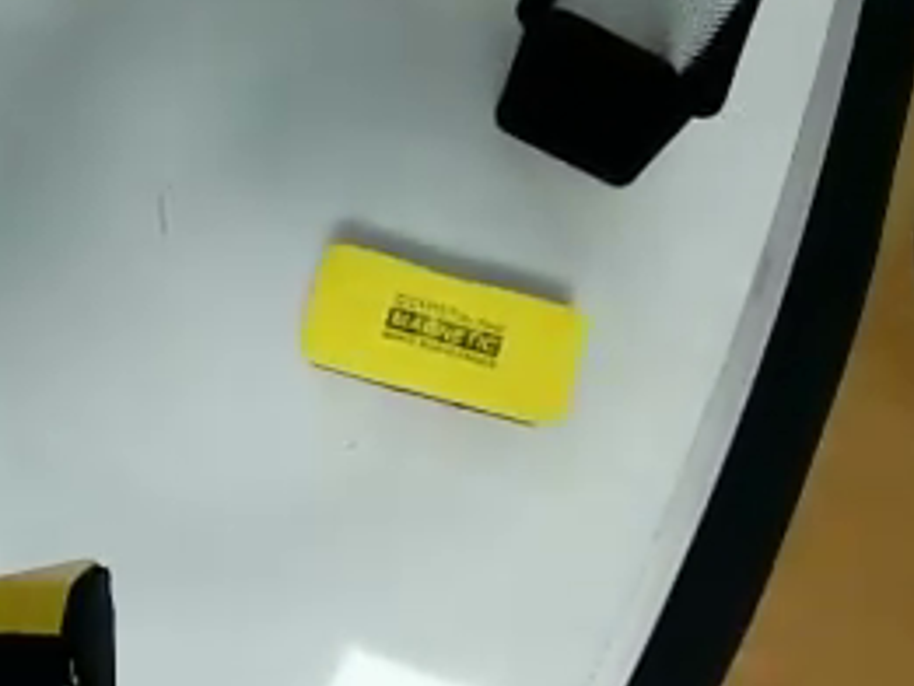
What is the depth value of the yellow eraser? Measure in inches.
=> I'd say 11.1 in.
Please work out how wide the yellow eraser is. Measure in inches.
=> Just about 1.8 in.
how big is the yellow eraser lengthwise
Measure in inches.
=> I'd put the yellow eraser at 4.2 in.
